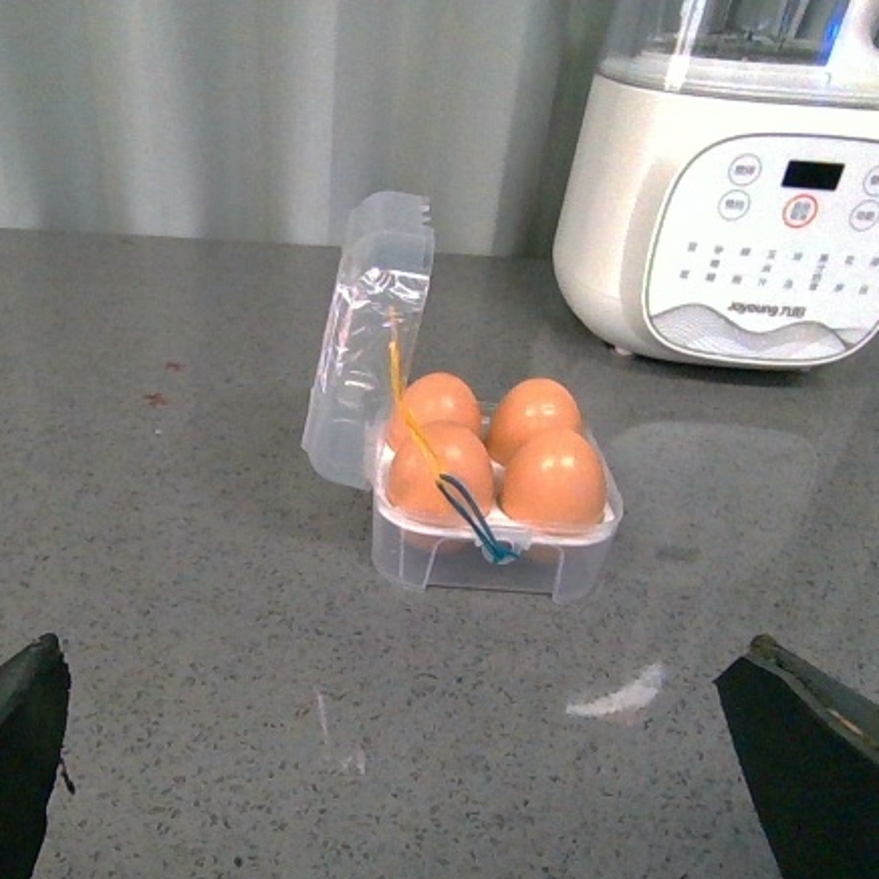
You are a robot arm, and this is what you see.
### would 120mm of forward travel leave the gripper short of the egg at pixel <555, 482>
yep

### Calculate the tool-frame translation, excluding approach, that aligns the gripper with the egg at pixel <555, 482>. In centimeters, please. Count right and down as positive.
(7.9, 7.9)

